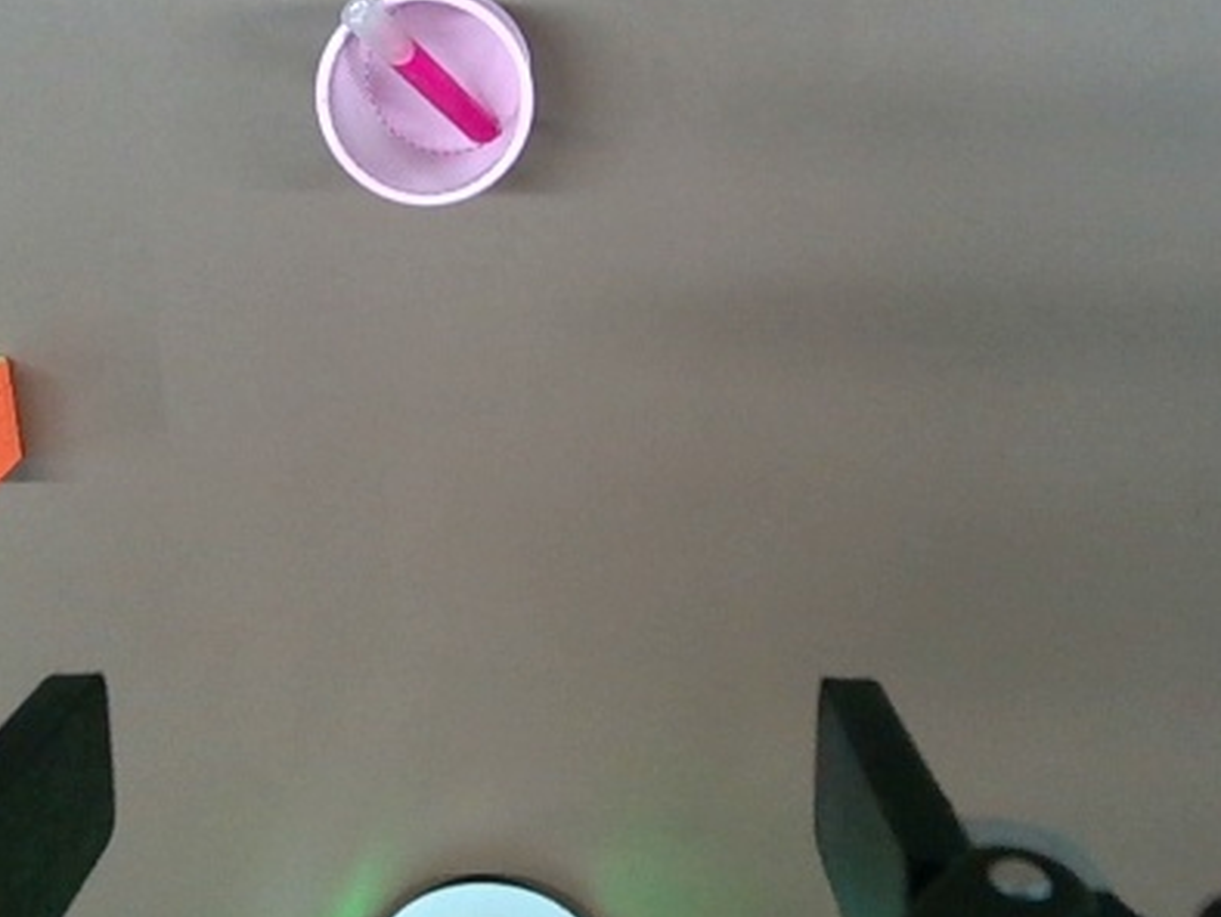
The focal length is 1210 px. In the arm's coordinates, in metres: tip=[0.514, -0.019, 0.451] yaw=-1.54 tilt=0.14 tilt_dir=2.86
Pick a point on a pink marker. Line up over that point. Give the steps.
Pink marker: pixel (367, 13)
Going straight down, the gripper lands at: (556, 227)
Gap right in the image ≈ -0.072 m
Gap up in the image ≈ 0.104 m
Image right, in the arm's axes = (cos(yaw), sin(yaw)) = (cos(-1.54), sin(-1.54)) = (0.031, -1.000)
Image up, in the arm's axes = (-sin(yaw), cos(yaw)) = (1.000, 0.031)
Move = gap right · image right + gap up · image up = -0.072 · (0.031, -1.000) + 0.104 · (1.000, 0.031) = (0.102, 0.075) m
New position = tip + move = (0.514, -0.019) + (0.102, 0.075) = (0.616, 0.056) m
Length of the move = √(0.102² + 0.075²) = 0.127 m
Lined up before the move (within 0.02 m)? 0.127 ≥ 0.02, so no
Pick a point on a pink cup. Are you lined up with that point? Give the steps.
Pink cup: pixel (388, 137)
Going straight down, the gripper lands at: (556, 227)
Gap right in the image ≈ -0.079 m
Gap up in the image ≈ 0.047 m
Image right, in the arm's axes = (cos(yaw), sin(yaw)) = (cos(-1.54), sin(-1.54)) = (0.031, -1.000)
Image up, in the arm's axes = (-sin(yaw), cos(yaw)) = (1.000, 0.031)
Move = gap right · image right + gap up · image up = -0.079 · (0.031, -1.000) + 0.047 · (1.000, 0.031) = (0.045, 0.080) m
New position = tip + move = (0.514, -0.019) + (0.045, 0.080) = (0.559, 0.061) m
Length of the move = √(0.045² + 0.080²) = 0.092 m
Lined up (within 0.02 m)? 0.092 ≥ 0.02, so no
